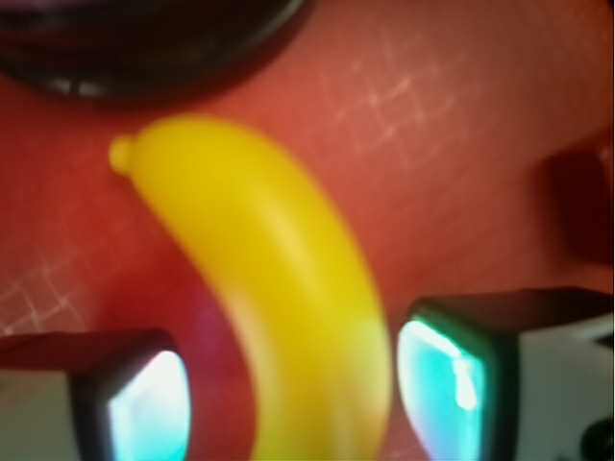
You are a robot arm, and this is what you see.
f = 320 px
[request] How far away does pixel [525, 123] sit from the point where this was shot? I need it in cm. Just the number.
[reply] 7.4
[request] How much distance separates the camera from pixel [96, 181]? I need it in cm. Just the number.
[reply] 6.5
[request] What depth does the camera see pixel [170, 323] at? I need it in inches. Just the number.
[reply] 2.7
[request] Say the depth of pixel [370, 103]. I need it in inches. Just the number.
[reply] 2.8
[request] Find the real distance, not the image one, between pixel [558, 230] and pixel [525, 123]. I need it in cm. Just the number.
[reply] 2.9
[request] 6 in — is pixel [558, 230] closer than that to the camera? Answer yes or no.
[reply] Yes
